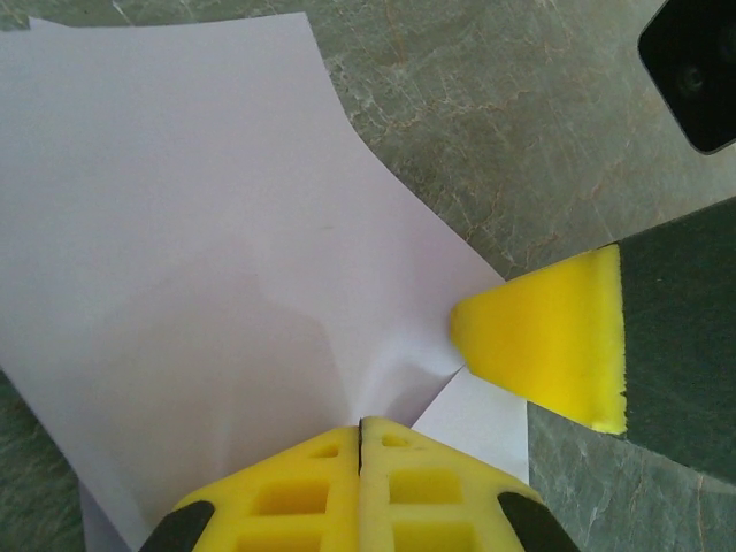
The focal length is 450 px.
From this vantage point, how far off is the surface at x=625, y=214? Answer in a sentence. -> I'd estimate 231 millimetres.
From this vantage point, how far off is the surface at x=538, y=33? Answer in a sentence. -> I'd estimate 210 millimetres.
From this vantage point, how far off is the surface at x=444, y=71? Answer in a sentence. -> I'd estimate 154 millimetres.
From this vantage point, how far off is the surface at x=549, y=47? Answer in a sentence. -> I'd estimate 213 millimetres.
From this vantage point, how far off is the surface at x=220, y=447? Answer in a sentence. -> I'd estimate 82 millimetres.
